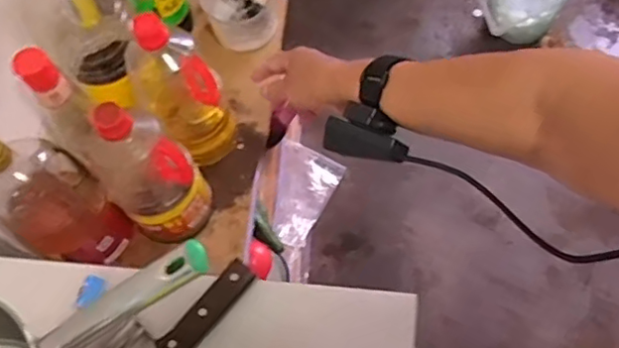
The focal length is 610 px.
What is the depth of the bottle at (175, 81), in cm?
71.9
